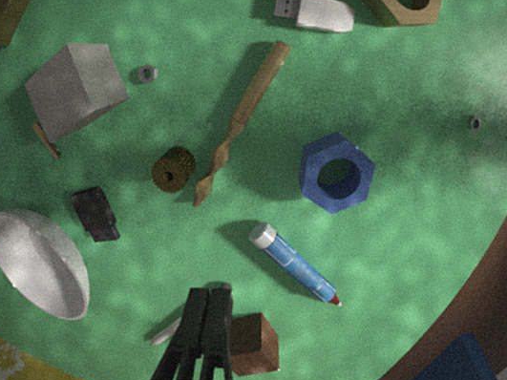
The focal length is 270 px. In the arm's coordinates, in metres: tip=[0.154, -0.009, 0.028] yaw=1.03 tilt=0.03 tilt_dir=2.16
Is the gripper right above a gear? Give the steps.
Gear: pixel (175, 164)
Where the gripper would land: (233, 195)
Gap right in the picture: about -0.027 m
Gap up in the picture: about 0.030 m
Picture right, in the arm's axes = (cos(yaw), sin(yaw)) = (cos(1.03), sin(1.03)) = (0.515, 0.857)
Picture up, in the arm's axes = (-sin(yaw), cos(yaw)) = (-0.857, 0.515)
Move = gap right * picture right + gap up * picture up = -0.027 * (0.515, 0.857) + 0.030 * (-0.857, 0.515) = (-0.040, -0.008) m
Goal = tip + move = (0.154, -0.009) + (-0.040, -0.008) = (0.114, -0.017) m
Length of the move = sqrt((-0.040)^2 + (-0.008)^2) = 0.041 m
Lined up (within 0.02 m)? 0.041 >= 0.02, so no
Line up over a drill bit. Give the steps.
Drill bit: pixel (242, 115)
Where the gripper would land: (233, 195)
Gap right in the picture: about 0.009 m
Gap up in the picture: about 0.053 m
Picture right, in the arm's axes = (cos(yaw), sin(yaw)) = (cos(1.03), sin(1.03)) = (0.515, 0.857)
Picture up, in the arm's axes = (-sin(yaw), cos(yaw)) = (-0.857, 0.515)
Move = gap right * picture right + gap up * picture up = 0.009 * (0.515, 0.857) + 0.053 * (-0.857, 0.515) = (-0.041, 0.035) m
Goal = tip + move = (0.154, -0.009) + (-0.041, 0.035) = (0.113, 0.026) m
Length of the move = sqrt((-0.041)^2 + 0.035^2) = 0.054 m
Lined up before moving (within 0.02 m)? 0.054 >= 0.02, so no
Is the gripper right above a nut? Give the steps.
Nut: pixel (340, 190)
Where the gripper would land: (233, 195)
Gap right in the picture: about 0.065 m
Gap up in the picture: about 0.009 m
Picture right, in the arm's axes = (cos(yaw), sin(yaw)) = (cos(1.03), sin(1.03)) = (0.515, 0.857)
Picture up, in the arm's axes = (-sin(yaw), cos(yaw)) = (-0.857, 0.515)
Move = gap right * picture right + gap up * picture up = 0.065 * (0.515, 0.857) + 0.009 * (-0.857, 0.515) = (0.026, 0.060) m
Goal = tip + move = (0.154, -0.009) + (0.026, 0.060) = (0.180, 0.051) m
Length of the move = sqrt(0.026^2 + 0.060^2) = 0.065 m
Lined up (within 0.02 m)? 0.065 >= 0.02, so no
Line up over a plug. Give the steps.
Plug: pixel (95, 214)
Where the gripper would land: (233, 195)
Gap right in the picture: about -0.102 m
Gap up in the picture: about -0.007 m
Picture right, in the arm's axes = (cos(yaw), sin(yaw)) = (cos(1.03), sin(1.03)) = (0.515, 0.857)
Picture up, in the arm's axes = (-sin(yaw), cos(yaw)) = (-0.857, 0.515)
Move = gap right * picture right + gap up * picture up = -0.102 * (0.515, 0.857) + (-0.007) * (-0.857, 0.515) = (-0.047, -0.091) m
Goal = tip + move = (0.154, -0.009) + (-0.047, -0.091) = (0.107, -0.100) m
Length of the move = sqrt((-0.047)^2 + (-0.091)^2) = 0.102 m
Lined up before moving (within 0.02 m)? 0.102 >= 0.02, so no
